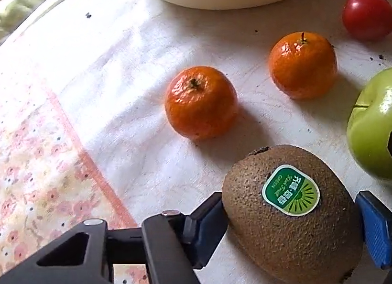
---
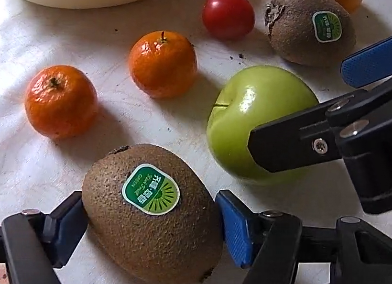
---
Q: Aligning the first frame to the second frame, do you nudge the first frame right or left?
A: left
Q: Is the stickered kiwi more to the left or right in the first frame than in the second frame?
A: right
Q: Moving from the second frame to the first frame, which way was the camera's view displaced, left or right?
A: left
